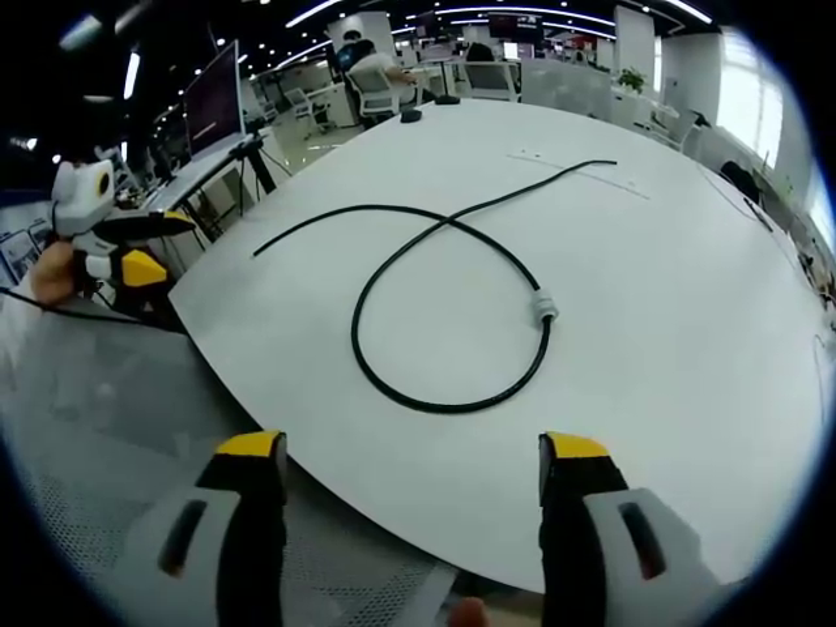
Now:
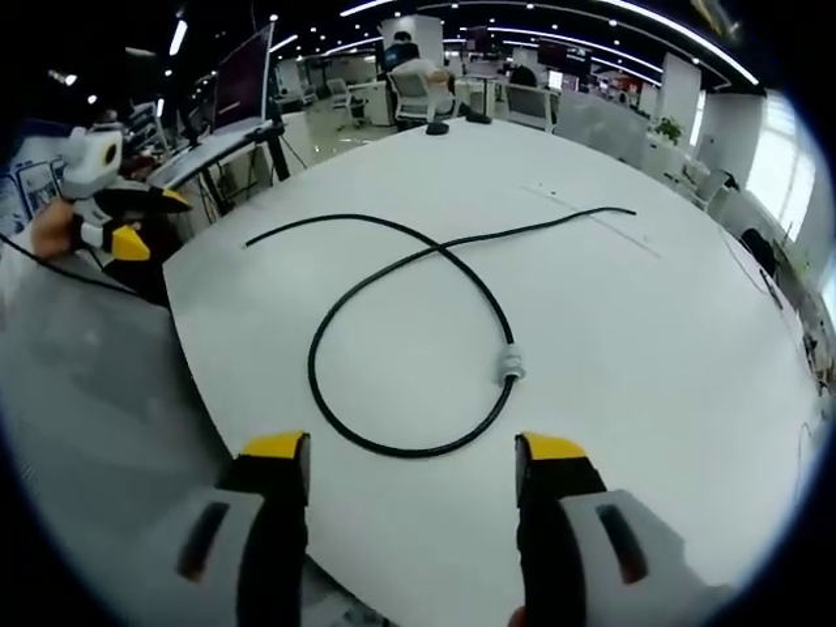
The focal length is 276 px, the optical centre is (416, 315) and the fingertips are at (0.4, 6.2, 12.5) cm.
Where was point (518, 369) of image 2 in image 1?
[552, 309]
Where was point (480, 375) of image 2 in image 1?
[516, 323]
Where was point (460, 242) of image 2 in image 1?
[466, 212]
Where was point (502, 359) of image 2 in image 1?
[534, 304]
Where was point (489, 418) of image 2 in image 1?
[536, 359]
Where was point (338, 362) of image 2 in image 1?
[383, 339]
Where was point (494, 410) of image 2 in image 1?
[539, 353]
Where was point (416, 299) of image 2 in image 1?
[440, 269]
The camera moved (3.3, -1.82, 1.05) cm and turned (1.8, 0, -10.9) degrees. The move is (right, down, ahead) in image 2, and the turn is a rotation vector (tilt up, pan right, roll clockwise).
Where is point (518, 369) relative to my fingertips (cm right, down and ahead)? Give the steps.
Same point in image 1: (552, 309)
Lens distortion: too large to triangulate
Depth by eye: about 20.9 cm
Right of the camera: about 8.2 cm
Down from the camera: about 4.4 cm
Offset = (right, down, depth) - fingertips = (8.2, 4.4, 20.9) - (0.4, 6.2, 12.5) = (7.8, -1.8, 8.4) cm
Would the fingertips close on that exact spot? no
